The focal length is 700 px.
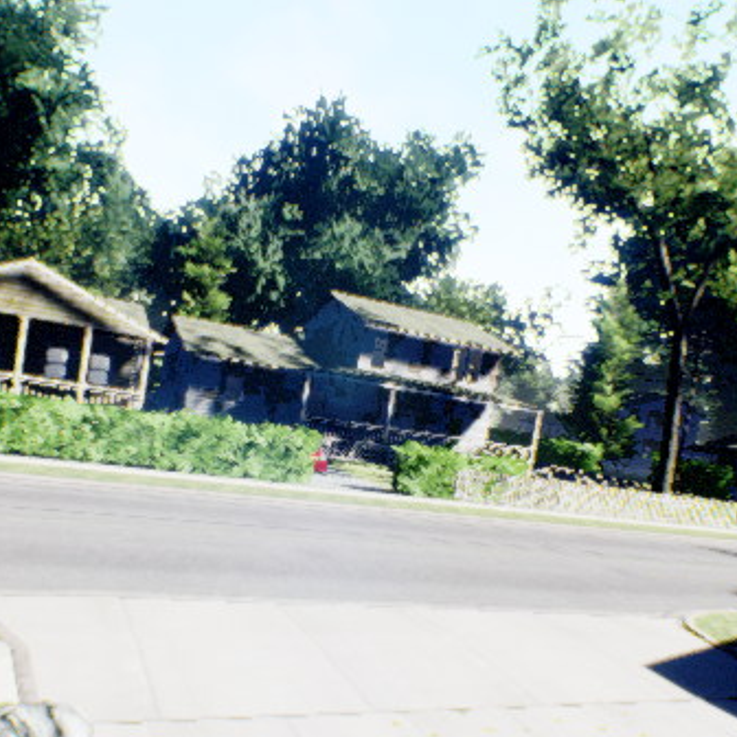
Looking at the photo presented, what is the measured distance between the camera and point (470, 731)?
6.61 meters

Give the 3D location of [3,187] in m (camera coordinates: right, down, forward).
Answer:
(-32.99, -15.95, 63.79)

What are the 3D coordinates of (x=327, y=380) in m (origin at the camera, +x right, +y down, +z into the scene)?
(-2.53, 0.93, 42.35)

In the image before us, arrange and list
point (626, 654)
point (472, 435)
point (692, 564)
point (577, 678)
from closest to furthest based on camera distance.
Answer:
point (577, 678), point (626, 654), point (692, 564), point (472, 435)

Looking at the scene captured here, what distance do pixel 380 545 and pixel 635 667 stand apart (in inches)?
268

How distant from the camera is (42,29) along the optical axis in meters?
53.9

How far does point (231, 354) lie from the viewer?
3917 centimetres

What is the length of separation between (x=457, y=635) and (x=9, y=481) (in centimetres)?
1164

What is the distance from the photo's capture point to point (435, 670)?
8029mm

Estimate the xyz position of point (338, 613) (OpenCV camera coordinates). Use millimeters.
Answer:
(-433, 3497, 9631)

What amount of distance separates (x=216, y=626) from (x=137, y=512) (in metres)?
7.09

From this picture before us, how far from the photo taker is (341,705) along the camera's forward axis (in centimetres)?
670

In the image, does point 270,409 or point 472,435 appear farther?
point 472,435

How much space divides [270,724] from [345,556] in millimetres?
7580

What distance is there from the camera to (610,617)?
12.1m

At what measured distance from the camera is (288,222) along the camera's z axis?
207 ft

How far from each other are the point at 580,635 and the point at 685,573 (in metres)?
9.23

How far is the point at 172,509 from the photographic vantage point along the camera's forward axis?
50.9 feet

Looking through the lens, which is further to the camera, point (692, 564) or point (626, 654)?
point (692, 564)

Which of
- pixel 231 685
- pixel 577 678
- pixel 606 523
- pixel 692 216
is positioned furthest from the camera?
pixel 692 216

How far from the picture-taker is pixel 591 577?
1541 cm

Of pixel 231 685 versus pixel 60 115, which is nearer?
pixel 231 685

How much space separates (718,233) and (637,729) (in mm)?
79143
